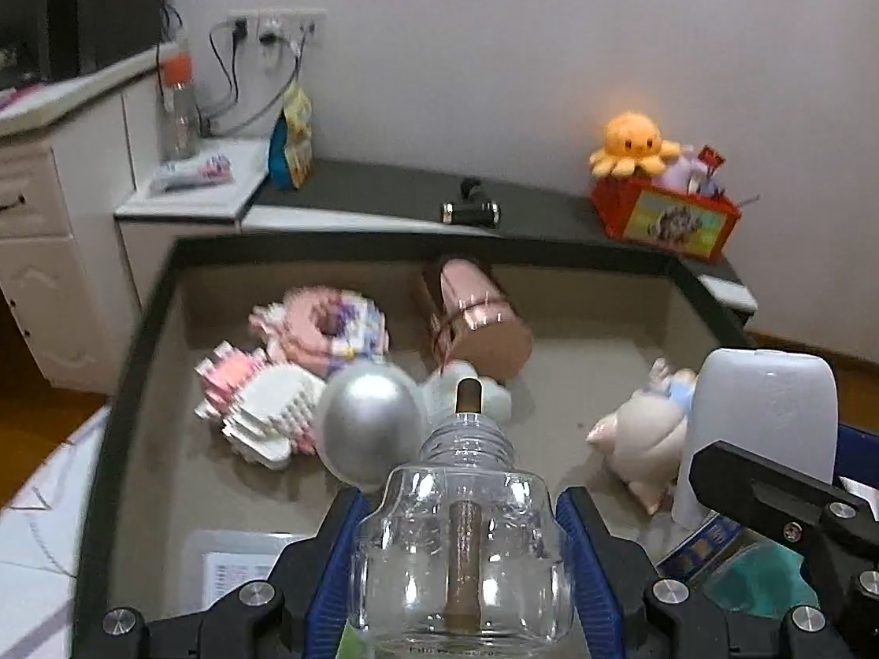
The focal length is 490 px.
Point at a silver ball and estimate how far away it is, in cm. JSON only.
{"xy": [371, 416], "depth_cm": 16.5}
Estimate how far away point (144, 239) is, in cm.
84.4
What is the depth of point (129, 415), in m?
0.141
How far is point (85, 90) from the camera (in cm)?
56.7
